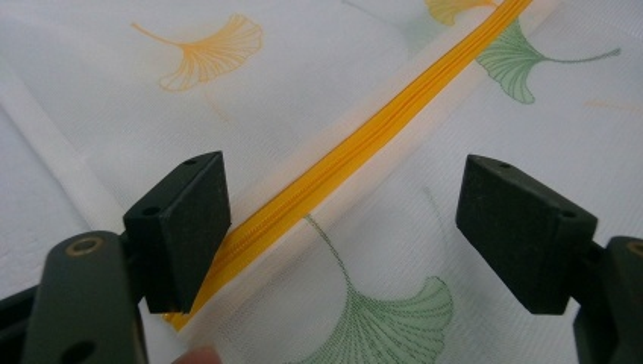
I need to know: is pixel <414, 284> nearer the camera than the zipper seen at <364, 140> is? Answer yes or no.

Yes

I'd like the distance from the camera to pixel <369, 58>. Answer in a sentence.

The camera sees pixel <369, 58> at a depth of 0.151 m.

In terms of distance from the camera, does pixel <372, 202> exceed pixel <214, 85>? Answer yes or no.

No

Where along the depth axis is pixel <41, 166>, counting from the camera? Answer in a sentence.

From where the picture was taken, pixel <41, 166> is about 0.126 m away.

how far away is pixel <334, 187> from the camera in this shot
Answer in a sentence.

The scene depth at pixel <334, 187> is 0.122 m.

